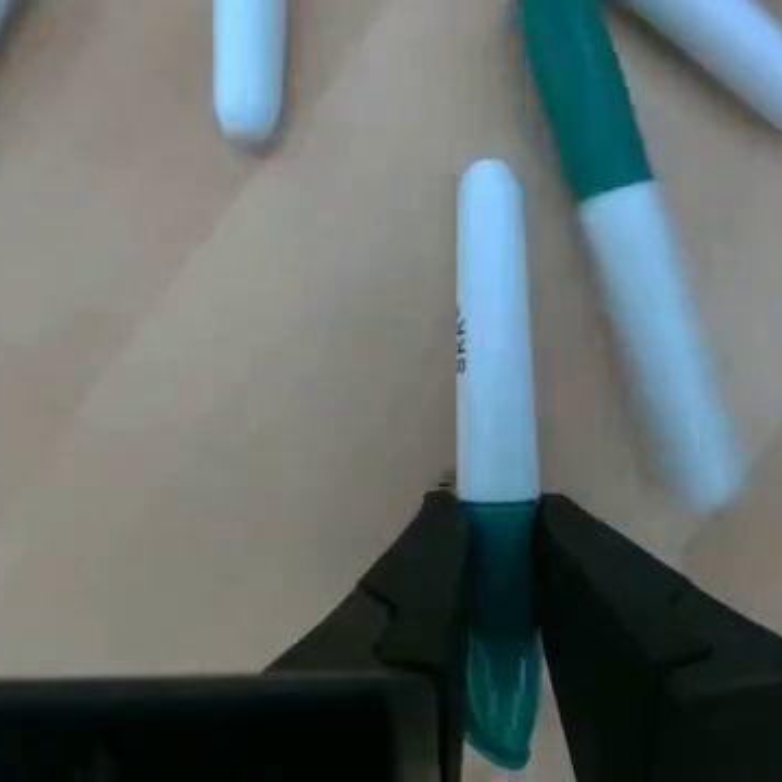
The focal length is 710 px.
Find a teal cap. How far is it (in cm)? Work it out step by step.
Pixel: (574, 64)
Edges: (543, 103), (621, 78)
Size in the image = sqrt((621 - 543)^2 + (103 - 78)^2) = 82 px
Physical size ≈ 1.1 cm
Distance from the camera = focal length * physical size / size in the image = 710 * 1.1 / 82 = 9.5 cm
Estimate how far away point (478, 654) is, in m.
0.09
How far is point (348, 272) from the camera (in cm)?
10.8
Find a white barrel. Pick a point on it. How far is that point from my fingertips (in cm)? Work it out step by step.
Where the fingertips would meet: pixel (492, 520), depth ≈ 11.0 cm
White barrel: pixel (496, 413), depth ≈ 9.5 cm
Forward = object depth - fingertip depth = 9.5 - 11.0 = -1.5 cm
Right of the fingertips ≈ -0.1 cm
Down from the fingertips ≈ -1.7 cm
Straight-line distance = sqrt(forward^2 + right^2 + down^2) = sqrt((-1.5)^2 + (-0.1)^2 + (-1.7)^2) = 2.3 cm
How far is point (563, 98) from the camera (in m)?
0.10
